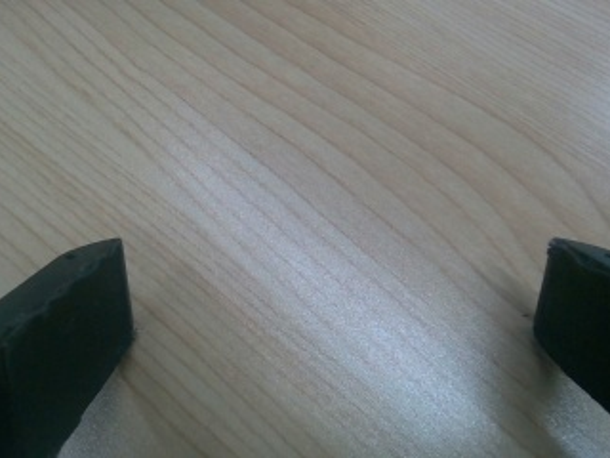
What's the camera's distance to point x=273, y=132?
122 mm
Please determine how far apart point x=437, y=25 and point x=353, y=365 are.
118 mm
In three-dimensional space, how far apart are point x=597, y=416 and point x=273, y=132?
104 mm
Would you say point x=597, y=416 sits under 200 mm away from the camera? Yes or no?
yes
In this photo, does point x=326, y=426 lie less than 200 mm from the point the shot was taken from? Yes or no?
yes
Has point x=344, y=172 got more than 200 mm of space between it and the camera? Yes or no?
no
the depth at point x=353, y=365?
93 mm
